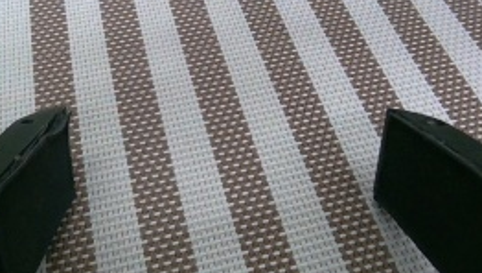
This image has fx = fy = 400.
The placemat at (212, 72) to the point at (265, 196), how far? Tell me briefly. Approximately 4.0 centimeters.
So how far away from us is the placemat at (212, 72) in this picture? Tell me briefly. 11.8 centimeters from the camera.
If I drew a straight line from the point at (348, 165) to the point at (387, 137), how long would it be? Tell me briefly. The distance is about 2.2 centimeters.
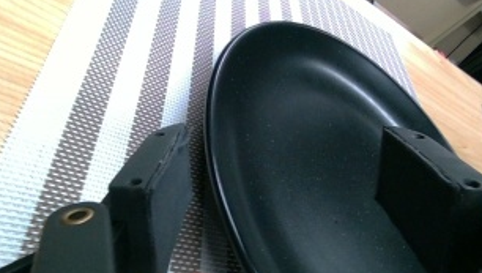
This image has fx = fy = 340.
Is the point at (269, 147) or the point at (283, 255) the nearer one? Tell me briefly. The closer one is the point at (283, 255).
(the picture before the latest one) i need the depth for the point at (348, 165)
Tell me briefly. Its depth is about 11.1 centimeters.
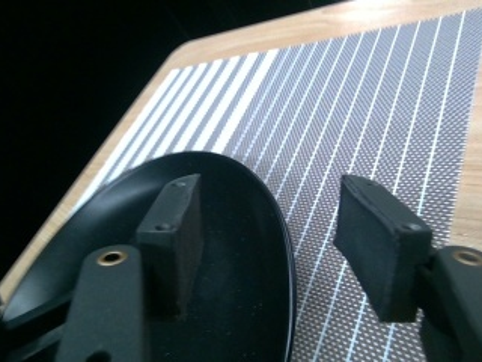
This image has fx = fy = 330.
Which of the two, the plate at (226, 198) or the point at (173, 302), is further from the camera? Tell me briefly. The more distant is the plate at (226, 198).
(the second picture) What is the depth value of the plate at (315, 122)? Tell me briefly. Somewhere near 20.0 centimeters.
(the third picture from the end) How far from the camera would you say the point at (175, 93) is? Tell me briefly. 11.4 centimeters or so.
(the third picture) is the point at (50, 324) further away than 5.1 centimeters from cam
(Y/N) Y.
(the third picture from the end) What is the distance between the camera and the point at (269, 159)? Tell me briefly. 10.8 centimeters from the camera.
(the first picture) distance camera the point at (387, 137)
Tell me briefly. Maybe 9.0 centimeters.
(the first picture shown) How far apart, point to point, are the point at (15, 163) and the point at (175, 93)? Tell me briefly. It's about 5.5 centimeters.
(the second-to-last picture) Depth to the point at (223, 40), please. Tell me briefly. Its depth is about 20.2 centimeters.
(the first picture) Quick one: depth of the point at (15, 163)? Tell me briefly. It's roughly 6.5 centimeters from the lens.
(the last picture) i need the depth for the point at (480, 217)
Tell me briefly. The point at (480, 217) sits about 13.4 centimeters away.
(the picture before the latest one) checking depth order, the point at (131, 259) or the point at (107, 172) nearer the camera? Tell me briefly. That's the point at (131, 259).
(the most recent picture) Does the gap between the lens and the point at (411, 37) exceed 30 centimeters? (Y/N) N.
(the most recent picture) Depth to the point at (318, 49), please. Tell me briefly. Somewhere near 26.2 centimeters.
